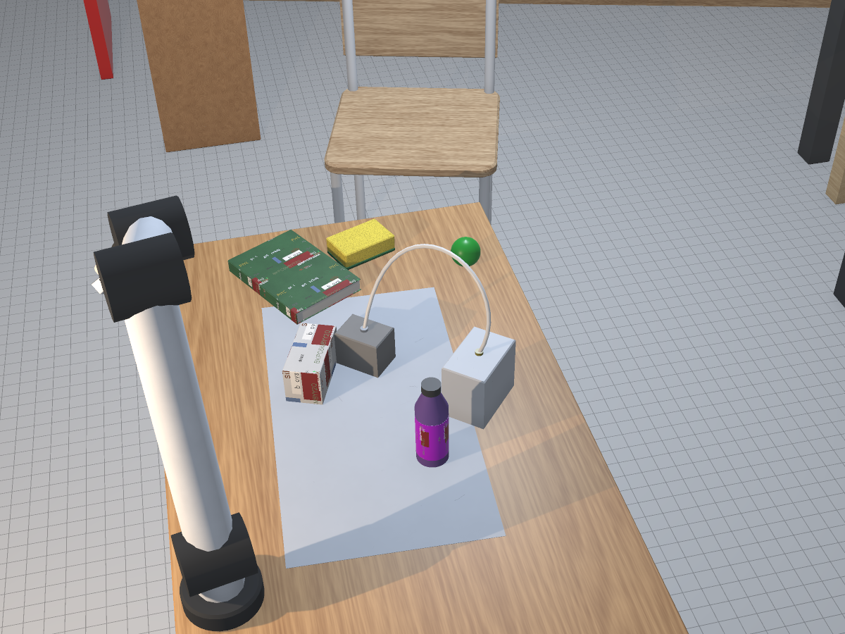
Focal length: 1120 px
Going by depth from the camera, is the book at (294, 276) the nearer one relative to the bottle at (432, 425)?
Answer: No
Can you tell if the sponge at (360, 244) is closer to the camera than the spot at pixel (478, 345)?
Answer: No
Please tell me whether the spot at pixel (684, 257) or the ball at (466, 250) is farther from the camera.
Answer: The spot at pixel (684, 257)
